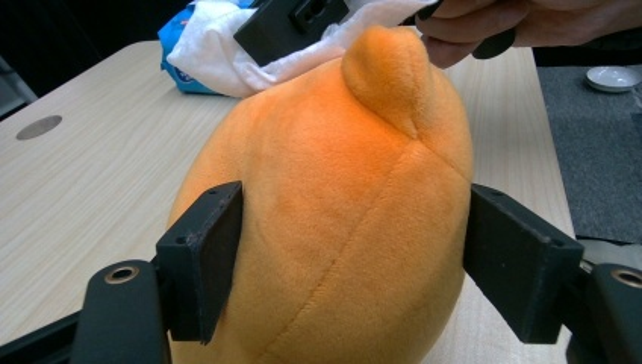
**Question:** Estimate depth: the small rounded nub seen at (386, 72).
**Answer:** 72 mm

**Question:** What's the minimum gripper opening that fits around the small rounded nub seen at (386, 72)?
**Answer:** 22 mm

